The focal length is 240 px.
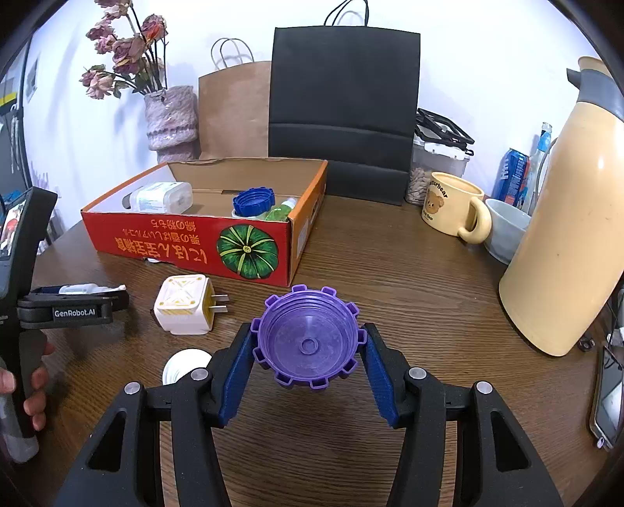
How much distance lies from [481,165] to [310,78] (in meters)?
0.406

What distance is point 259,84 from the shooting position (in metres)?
0.367

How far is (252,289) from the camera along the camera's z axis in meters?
0.220

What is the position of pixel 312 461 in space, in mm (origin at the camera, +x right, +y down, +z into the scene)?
(3, 115, 105)

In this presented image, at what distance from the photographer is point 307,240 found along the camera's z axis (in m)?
0.274

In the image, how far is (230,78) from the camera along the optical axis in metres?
0.369

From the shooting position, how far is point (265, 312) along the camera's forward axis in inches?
4.46

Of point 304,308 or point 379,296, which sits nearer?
point 304,308

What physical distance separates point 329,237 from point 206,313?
18.3cm

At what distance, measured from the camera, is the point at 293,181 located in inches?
15.02

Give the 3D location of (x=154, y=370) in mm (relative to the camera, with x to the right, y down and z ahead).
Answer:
(-118, 81, 143)

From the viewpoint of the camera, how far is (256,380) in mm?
148

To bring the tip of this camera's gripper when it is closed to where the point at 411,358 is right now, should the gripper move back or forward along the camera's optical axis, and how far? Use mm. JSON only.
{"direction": "forward", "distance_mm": 34}

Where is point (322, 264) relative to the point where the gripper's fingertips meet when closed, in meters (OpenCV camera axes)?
(0.014, -0.037, 0.125)

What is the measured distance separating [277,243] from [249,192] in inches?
5.77

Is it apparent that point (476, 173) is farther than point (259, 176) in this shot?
Yes

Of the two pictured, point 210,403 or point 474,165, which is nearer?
point 210,403

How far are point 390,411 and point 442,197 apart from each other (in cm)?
32.9

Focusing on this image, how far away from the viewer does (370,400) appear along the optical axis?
0.454ft

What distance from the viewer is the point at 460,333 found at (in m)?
0.179

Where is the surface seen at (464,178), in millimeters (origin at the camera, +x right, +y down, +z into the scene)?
(354, -198, 436)

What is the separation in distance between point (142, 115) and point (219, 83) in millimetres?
342

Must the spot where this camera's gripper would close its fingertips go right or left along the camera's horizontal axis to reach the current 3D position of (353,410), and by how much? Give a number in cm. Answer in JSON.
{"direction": "right", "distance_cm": 2.8}

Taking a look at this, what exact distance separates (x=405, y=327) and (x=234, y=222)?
16.7 cm

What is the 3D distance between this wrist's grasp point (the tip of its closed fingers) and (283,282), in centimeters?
9.4

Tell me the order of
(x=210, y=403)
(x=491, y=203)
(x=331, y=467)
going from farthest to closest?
1. (x=491, y=203)
2. (x=331, y=467)
3. (x=210, y=403)

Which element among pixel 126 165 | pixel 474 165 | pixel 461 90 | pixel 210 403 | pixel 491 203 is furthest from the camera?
pixel 126 165
